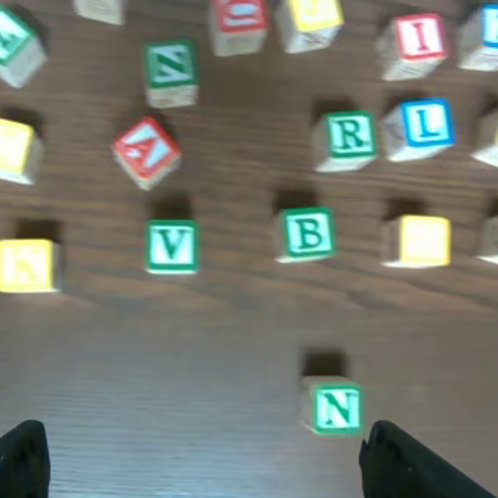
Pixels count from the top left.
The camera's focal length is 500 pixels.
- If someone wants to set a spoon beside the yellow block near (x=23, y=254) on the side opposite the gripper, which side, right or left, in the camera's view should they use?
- Left.
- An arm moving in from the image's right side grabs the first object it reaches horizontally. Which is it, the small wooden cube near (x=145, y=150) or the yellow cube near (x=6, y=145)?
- The small wooden cube.
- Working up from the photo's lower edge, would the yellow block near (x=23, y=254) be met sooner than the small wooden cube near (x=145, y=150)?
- Yes.
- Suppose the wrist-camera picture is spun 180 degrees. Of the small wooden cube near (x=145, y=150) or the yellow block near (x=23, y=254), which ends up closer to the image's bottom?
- The small wooden cube.
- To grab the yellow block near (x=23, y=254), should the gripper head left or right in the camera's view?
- Left.
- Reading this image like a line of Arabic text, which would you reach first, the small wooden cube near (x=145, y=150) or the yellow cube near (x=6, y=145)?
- The small wooden cube.
